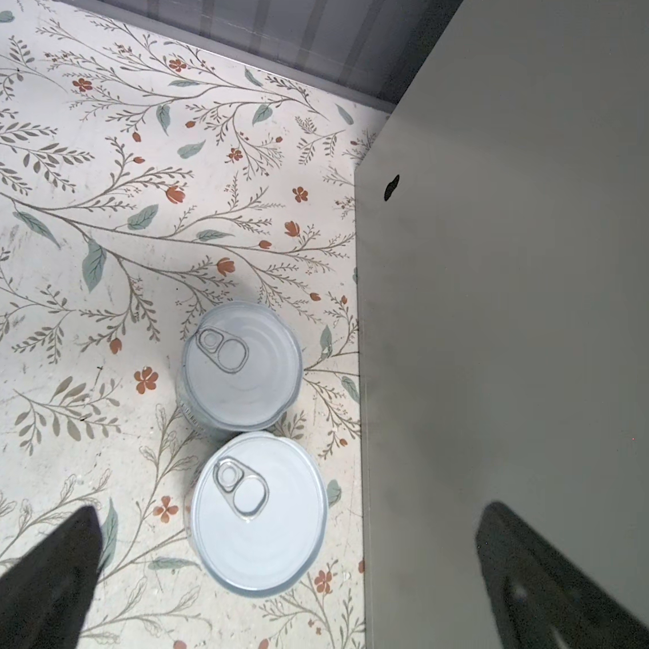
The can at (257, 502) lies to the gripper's left.
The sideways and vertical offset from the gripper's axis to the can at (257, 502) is 16 mm left and 93 mm down.
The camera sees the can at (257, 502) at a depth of 207 mm.
